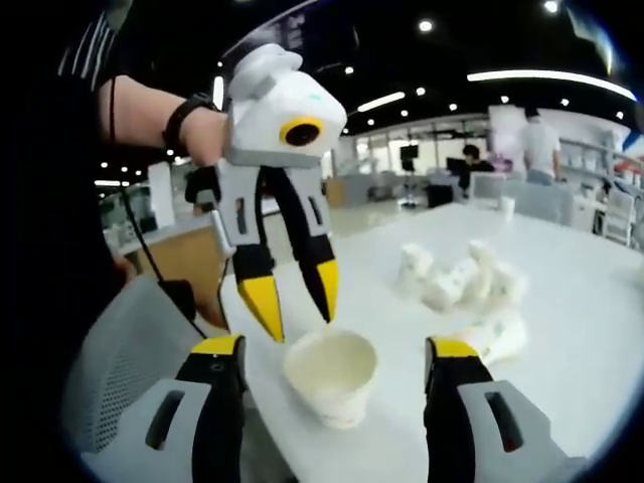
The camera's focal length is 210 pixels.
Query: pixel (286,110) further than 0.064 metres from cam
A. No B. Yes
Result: B
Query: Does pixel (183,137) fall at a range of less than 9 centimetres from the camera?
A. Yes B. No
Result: B
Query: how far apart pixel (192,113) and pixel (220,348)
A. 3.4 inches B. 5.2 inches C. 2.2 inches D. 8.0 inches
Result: D
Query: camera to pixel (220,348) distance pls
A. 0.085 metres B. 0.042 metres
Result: A
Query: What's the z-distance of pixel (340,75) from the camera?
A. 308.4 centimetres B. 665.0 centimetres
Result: A
